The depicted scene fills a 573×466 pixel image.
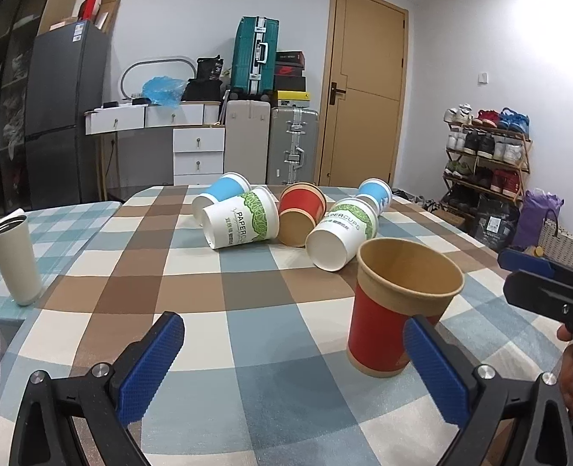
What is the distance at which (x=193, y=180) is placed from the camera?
175.8cm

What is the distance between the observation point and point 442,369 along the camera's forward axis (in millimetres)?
68

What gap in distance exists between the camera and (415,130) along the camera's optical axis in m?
2.576

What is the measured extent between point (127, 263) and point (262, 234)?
0.189 m

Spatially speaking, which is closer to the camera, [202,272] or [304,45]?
[202,272]

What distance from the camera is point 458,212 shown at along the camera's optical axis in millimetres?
1898

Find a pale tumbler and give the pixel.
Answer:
(16, 261)

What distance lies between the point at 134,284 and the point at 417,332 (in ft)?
0.924

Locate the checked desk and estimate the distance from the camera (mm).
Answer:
(257, 355), 193 mm

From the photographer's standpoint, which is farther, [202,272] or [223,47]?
[223,47]

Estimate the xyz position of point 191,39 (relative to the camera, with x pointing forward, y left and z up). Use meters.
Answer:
(1.668, 0.809, 1.630)

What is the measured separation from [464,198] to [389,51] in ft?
5.879

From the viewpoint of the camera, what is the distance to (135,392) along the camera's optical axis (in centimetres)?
6.2

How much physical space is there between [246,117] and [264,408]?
1780 millimetres

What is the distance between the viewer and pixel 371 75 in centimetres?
231.6

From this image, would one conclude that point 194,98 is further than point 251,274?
Yes

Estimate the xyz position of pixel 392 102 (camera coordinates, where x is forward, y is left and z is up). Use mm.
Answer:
(2505, -1166, 1467)

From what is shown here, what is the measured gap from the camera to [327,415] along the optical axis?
0.143 meters

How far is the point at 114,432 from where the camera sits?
0.129 feet
